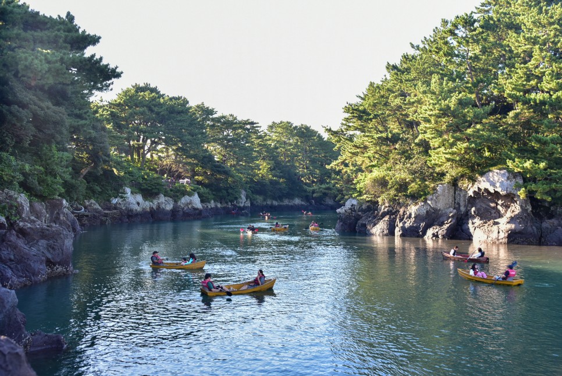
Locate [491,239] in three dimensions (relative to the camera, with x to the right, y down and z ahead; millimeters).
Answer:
(23717, 5773, 48031)

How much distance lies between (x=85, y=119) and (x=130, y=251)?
14.1 metres

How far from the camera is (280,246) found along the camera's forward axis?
49.8 m

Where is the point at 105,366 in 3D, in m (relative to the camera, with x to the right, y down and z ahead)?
(-6.60, 6.69, 16.02)

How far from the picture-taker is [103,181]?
53719 millimetres

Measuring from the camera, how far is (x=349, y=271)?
111 ft

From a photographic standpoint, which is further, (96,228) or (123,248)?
(96,228)

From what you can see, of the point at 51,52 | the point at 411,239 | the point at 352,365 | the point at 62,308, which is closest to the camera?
the point at 352,365

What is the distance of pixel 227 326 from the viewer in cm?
2072

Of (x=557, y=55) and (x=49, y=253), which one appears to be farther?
(x=557, y=55)

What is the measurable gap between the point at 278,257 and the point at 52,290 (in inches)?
796

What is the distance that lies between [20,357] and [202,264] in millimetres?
27272

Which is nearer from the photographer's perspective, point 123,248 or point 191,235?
point 123,248

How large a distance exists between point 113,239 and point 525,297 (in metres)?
44.4

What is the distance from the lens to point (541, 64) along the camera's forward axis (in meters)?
47.0

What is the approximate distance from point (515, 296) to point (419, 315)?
7992 mm

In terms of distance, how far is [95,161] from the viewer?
162 feet

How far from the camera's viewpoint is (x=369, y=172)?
71688 millimetres

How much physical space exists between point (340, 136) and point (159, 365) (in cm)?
5767

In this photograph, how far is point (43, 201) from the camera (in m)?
34.5

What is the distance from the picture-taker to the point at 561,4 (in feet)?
164

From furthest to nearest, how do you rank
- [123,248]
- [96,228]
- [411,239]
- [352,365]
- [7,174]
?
[96,228] → [411,239] → [123,248] → [7,174] → [352,365]

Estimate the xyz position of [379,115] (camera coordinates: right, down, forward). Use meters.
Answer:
(15.25, -11.31, 66.25)
